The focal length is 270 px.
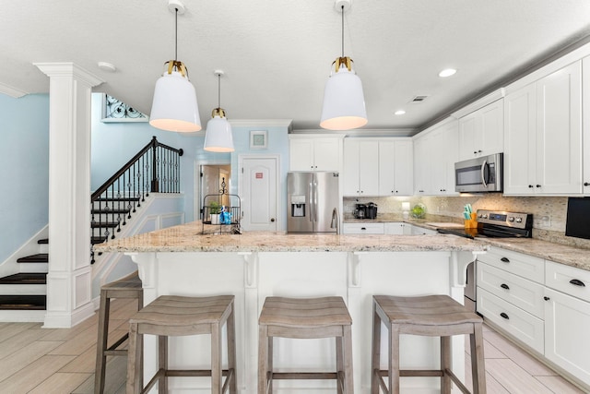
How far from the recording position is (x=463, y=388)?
140cm

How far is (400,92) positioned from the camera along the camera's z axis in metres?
3.33

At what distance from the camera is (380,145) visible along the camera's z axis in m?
4.89

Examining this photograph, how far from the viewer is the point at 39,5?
1827mm

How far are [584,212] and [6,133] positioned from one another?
20.5ft

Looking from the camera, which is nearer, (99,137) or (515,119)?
(515,119)

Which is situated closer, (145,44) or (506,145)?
(145,44)

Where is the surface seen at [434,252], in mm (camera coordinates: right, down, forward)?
(892, 353, 1705)

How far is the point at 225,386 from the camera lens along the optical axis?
1.45 m

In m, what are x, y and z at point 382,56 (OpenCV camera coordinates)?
(0.80, -1.29, 2.45)

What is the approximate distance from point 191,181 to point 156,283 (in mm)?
4011

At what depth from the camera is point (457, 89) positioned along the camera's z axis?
10.5 feet

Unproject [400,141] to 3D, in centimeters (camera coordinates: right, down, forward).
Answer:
(193, -101, 489)

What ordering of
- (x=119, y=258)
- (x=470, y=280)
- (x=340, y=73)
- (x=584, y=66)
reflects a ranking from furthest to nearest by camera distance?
(x=119, y=258) → (x=470, y=280) → (x=584, y=66) → (x=340, y=73)

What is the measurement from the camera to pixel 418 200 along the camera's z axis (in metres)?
5.12

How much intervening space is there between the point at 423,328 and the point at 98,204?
5439mm

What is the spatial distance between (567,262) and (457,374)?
110 centimetres

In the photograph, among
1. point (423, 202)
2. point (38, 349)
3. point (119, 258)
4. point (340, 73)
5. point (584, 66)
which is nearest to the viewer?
point (340, 73)

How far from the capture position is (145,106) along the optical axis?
3771 millimetres

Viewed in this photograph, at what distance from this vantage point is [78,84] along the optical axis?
2.82 metres

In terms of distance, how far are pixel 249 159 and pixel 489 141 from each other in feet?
11.0

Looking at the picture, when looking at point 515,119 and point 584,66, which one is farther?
point 515,119

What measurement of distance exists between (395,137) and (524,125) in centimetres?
242
